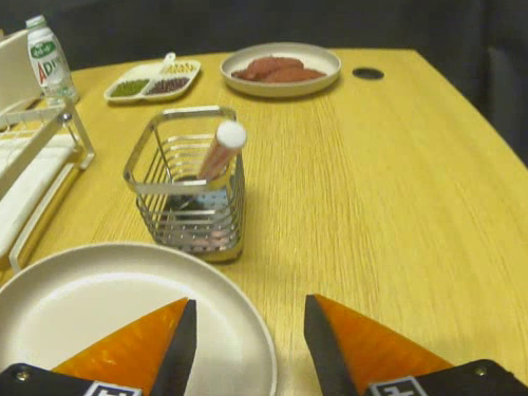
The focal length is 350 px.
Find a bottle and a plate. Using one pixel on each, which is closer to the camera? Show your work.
Bottle: at (43, 45), depth: about 46.9 cm
Plate: at (310, 53), depth: about 61.3 cm
Comparison: 46.9 < 61.3
Closer to the camera: bottle
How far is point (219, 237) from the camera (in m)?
0.262
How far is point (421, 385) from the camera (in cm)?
6.3
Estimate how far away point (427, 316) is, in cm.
20.6
